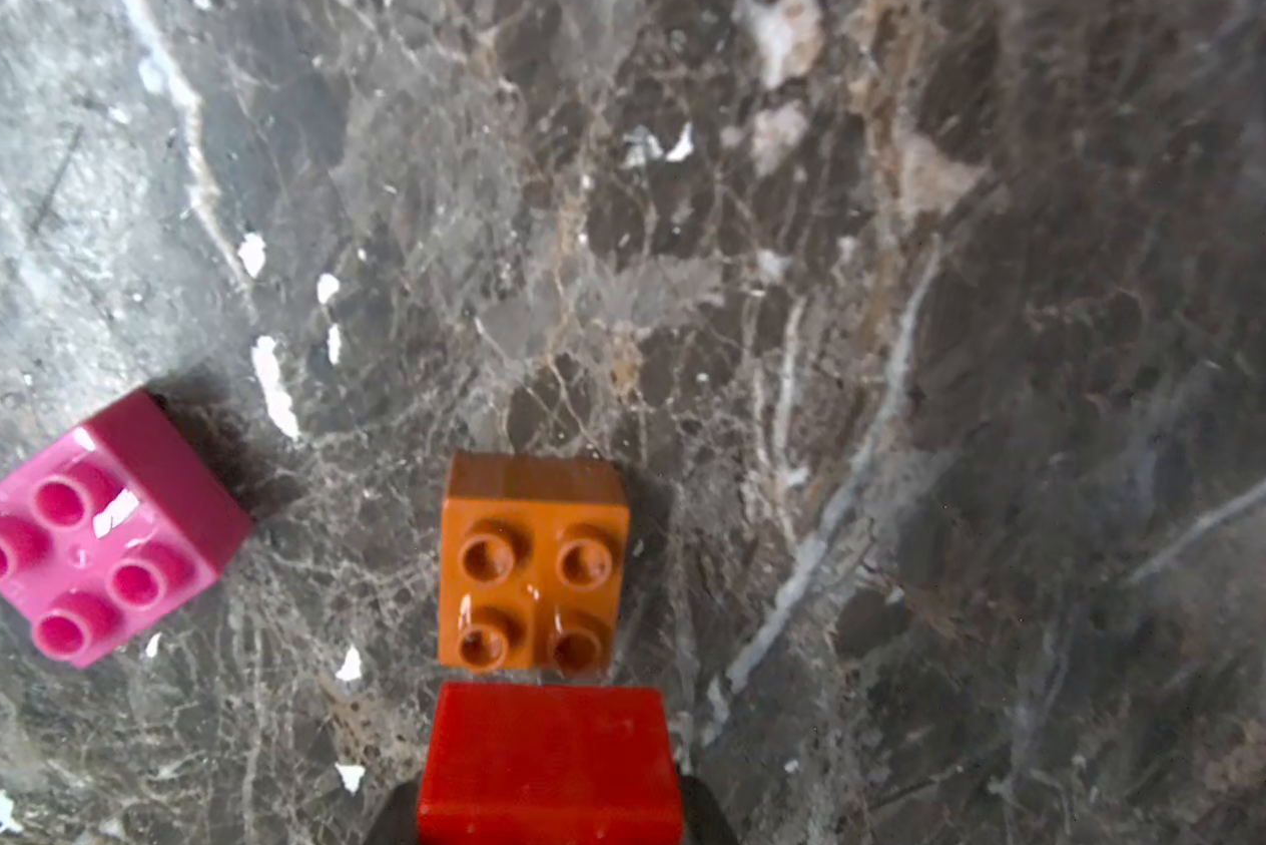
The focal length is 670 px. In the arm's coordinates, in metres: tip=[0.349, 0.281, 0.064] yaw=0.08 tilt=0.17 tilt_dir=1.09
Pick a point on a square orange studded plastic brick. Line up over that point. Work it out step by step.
Square orange studded plastic brick: pixel (534, 561)
Spot straight below the gripper: (539, 814)
Offset right in the picture ≈ 0.001 m
Offset up in the picture ≈ 0.023 m
Picture right, in the arm's axes = (cos(yaw), sin(yaw)) = (cos(0.08), sin(0.08)) = (0.997, 0.080)
Picture up, in the arm's axes = (-sin(yaw), cos(yaw)) = (-0.080, 0.997)
Move = offset right · picture right + offset up · picture up = 0.001 · (0.997, 0.080) + 0.023 · (-0.080, 0.997) = (-0.001, 0.023) m
Target = tip + move = (0.349, 0.281) + (-0.001, 0.023) = (0.348, 0.304) m
Distance to move = √((-0.001)² + 0.023²) = 0.023 m
Lined up before moving (within 0.02 m)? 0.023 ≥ 0.02, so no
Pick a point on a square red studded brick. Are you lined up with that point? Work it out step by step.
Square red studded brick: pixel (546, 748)
Spot straight below the gripper: (539, 814)
Offset right in the picture ≈ 0.000 m
Offset up in the picture ≈ 0.014 m
Picture right, in the arm's axes = (cos(yaw), sin(yaw)) = (cos(0.08), sin(0.08)) = (0.997, 0.080)
Picture up, in the arm's axes = (-sin(yaw), cos(yaw)) = (-0.080, 0.997)
Move = offset right · picture right + offset up · picture up = 0.000 · (0.997, 0.080) + 0.014 · (-0.080, 0.997) = (-0.001, 0.014) m
Target = tip + move = (0.349, 0.281) + (-0.001, 0.014) = (0.348, 0.295) m
Distance to move = √((-0.001)² + 0.014²) = 0.014 m
Lined up (within 0.02 m)? 0.014 < 0.02, so yes
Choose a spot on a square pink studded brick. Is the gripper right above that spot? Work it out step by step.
Square pink studded brick: pixel (92, 531)
Spot straight below the gripper: (539, 814)
Offset right in the picture ≈ -0.071 m
Offset up in the picture ≈ 0.028 m
Picture right, in the arm's axes = (cos(yaw), sin(yaw)) = (cos(0.08), sin(0.08)) = (0.997, 0.080)
Picture up, in the arm's axes = (-sin(yaw), cos(yaw)) = (-0.080, 0.997)
Move = offset right · picture right + offset up · picture up = -0.071 · (0.997, 0.080) + 0.028 · (-0.080, 0.997) = (-0.073, 0.022) m
Target = tip + move = (0.349, 0.281) + (-0.073, 0.022) = (0.276, 0.303) m
Distance to move = √((-0.073)² + 0.022²) = 0.076 m
Lined up (within 0.02 m)? 0.076 ≥ 0.02, so no
